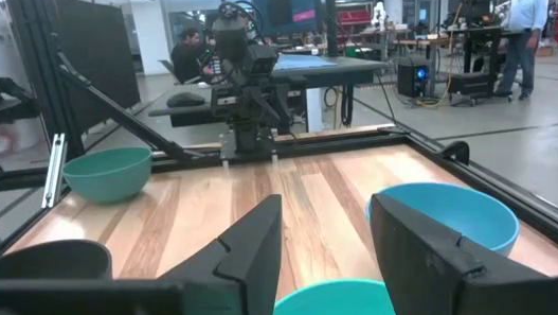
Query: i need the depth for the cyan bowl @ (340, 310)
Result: It's roughly 279 millimeters from the lens.
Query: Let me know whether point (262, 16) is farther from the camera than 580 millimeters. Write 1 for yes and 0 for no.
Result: 1
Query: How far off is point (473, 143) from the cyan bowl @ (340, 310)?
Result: My estimate is 3340 millimeters.
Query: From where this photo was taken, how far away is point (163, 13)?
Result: That's 4716 millimeters.
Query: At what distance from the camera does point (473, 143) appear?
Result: Looks like 3104 millimeters.
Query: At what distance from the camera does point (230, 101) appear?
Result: That's 610 millimeters.
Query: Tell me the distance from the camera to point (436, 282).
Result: Point (436, 282) sits about 67 millimeters away.
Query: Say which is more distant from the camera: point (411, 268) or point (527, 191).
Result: That's point (527, 191).
